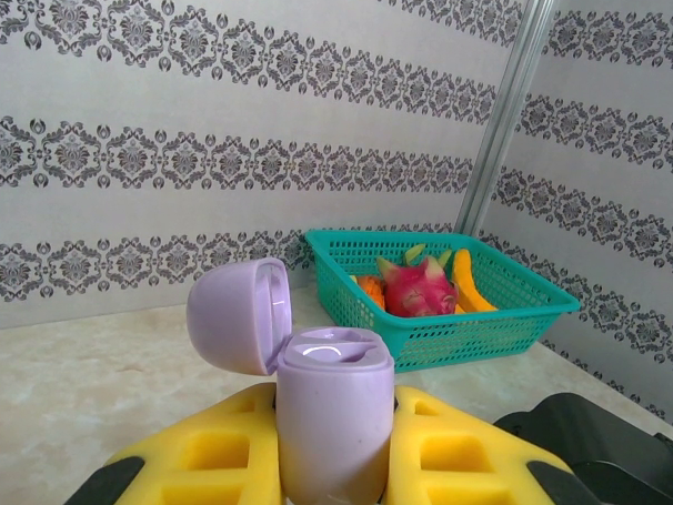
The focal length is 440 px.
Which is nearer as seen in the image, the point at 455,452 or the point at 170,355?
the point at 455,452

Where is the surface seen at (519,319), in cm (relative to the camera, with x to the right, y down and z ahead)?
(24.3, 8.9, 58.2)

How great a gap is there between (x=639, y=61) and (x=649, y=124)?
0.315 ft

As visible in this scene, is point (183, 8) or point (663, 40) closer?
point (183, 8)

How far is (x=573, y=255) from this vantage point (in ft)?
2.450

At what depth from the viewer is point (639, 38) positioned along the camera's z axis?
0.647m

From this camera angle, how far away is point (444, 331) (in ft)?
1.741

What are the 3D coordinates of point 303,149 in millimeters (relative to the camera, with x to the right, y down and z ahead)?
(-46, -146, 620)

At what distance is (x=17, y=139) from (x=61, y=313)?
0.208 metres

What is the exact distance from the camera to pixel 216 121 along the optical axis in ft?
1.739

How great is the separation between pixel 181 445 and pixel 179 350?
19.06 inches

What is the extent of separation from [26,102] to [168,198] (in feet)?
0.562

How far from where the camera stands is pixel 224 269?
0.085m

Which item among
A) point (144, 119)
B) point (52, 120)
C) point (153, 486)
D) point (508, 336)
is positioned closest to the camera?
point (153, 486)

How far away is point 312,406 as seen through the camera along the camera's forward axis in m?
0.068

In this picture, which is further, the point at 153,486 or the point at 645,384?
the point at 645,384

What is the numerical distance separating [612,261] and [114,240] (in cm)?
73.1

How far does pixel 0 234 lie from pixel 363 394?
0.522 metres

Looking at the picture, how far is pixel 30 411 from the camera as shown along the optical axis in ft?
1.293

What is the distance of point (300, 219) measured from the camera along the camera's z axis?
66.7cm

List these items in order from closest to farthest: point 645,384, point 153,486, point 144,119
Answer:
1. point 153,486
2. point 144,119
3. point 645,384

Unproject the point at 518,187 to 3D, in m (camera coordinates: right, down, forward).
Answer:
(0.339, -0.122, 0.818)

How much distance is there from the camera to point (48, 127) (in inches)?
17.08
